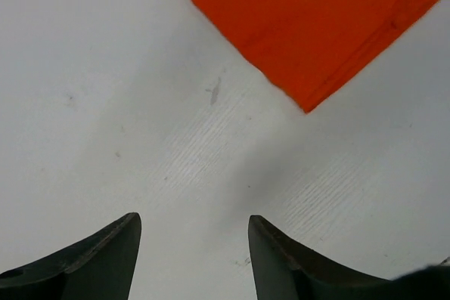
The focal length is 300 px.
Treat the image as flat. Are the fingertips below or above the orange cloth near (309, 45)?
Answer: The fingertips appear below the orange cloth near (309, 45) in the image.
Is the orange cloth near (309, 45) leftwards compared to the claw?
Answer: No
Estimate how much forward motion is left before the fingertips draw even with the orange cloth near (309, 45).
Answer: Looks like 19.7 cm.
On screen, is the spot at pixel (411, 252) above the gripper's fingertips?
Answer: No.
